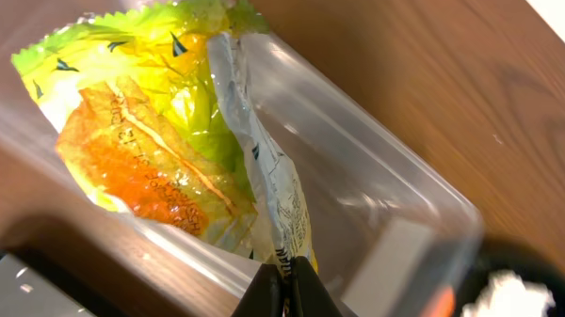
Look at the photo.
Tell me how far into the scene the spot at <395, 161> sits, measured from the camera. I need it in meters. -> Looks like 0.216 meters.
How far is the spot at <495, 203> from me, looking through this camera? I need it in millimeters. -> That's 334 millimeters.
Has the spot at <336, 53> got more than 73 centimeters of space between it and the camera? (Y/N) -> N
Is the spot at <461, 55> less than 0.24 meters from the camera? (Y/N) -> N
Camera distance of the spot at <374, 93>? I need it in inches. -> I'd say 12.3 inches.
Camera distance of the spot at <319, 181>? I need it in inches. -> 11.3 inches or so.
